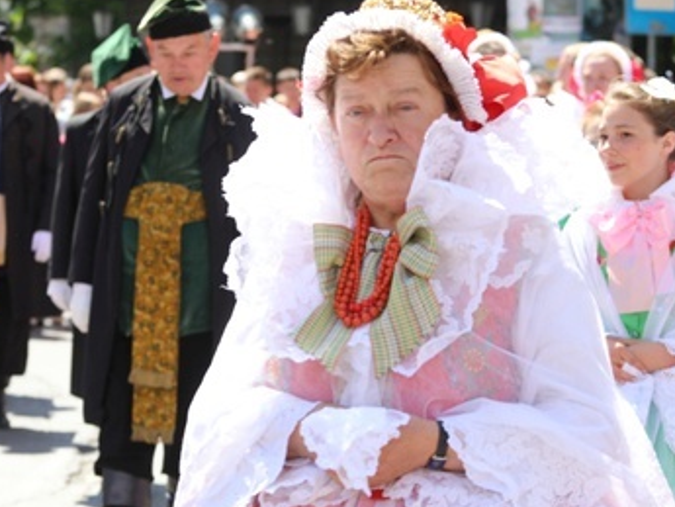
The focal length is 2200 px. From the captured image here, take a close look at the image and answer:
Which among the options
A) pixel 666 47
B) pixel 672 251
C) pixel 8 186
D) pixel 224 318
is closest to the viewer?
pixel 672 251

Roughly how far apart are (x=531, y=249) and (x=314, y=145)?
457 mm

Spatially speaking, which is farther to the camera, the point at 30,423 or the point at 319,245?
the point at 30,423

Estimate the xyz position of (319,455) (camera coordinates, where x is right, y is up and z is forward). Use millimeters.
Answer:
(-29, -337, 3677)

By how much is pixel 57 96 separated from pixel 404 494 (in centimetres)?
1750

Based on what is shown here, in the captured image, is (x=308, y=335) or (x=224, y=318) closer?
(x=308, y=335)

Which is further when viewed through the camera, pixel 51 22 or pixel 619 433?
pixel 51 22

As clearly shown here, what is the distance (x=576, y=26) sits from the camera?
20243mm

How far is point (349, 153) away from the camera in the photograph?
3961mm

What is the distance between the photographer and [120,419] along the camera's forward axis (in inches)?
311

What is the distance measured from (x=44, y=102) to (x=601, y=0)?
9945 mm

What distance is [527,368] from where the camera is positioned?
383 cm

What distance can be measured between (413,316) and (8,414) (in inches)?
345

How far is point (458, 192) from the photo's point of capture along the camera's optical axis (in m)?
3.85

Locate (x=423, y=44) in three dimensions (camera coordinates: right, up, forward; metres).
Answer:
(0.15, 0.37, 3.91)

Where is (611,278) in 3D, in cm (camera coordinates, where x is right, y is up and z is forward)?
(72, -7, 582)

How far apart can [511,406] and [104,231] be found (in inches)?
168

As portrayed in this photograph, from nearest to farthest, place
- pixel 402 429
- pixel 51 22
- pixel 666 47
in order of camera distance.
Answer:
pixel 402 429 < pixel 666 47 < pixel 51 22

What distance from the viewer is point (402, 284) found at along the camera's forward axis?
3.84 m

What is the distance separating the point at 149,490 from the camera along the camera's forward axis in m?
8.05

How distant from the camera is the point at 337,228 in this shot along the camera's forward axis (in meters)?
3.97

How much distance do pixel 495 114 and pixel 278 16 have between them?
24.0 meters

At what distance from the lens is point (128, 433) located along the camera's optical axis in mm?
7939
